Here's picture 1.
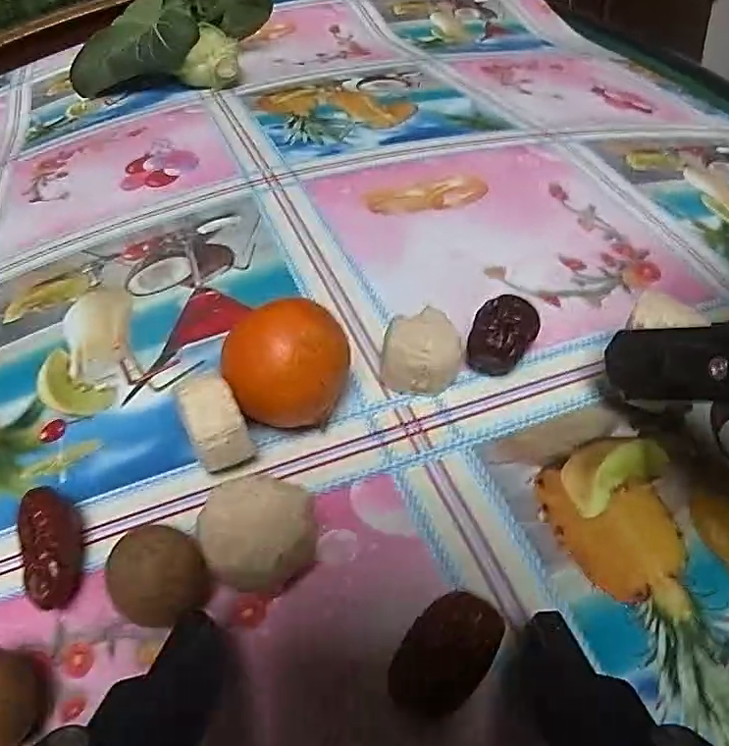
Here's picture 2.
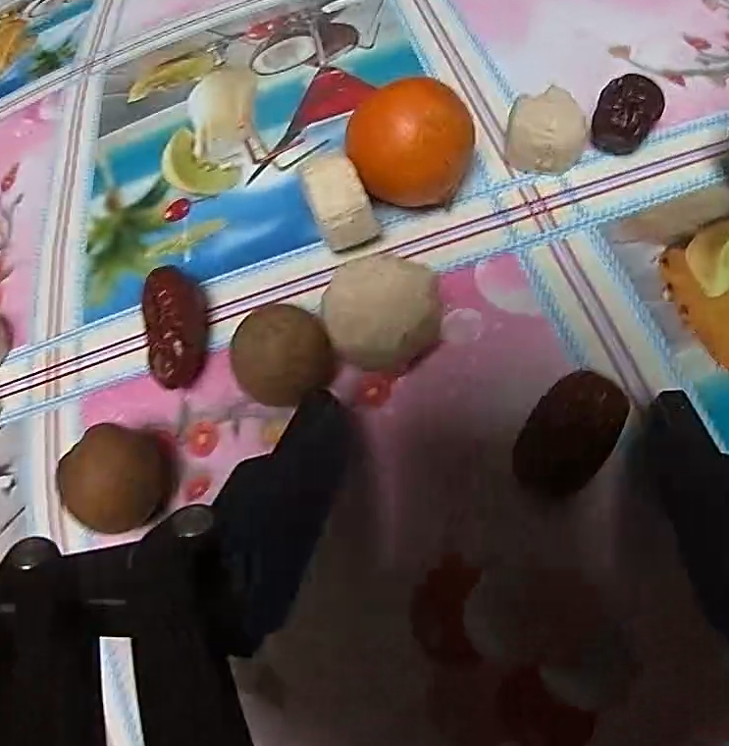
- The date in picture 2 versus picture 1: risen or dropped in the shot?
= risen
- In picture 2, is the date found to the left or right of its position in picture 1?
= right
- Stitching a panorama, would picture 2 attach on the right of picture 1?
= no
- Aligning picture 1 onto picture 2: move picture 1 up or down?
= up
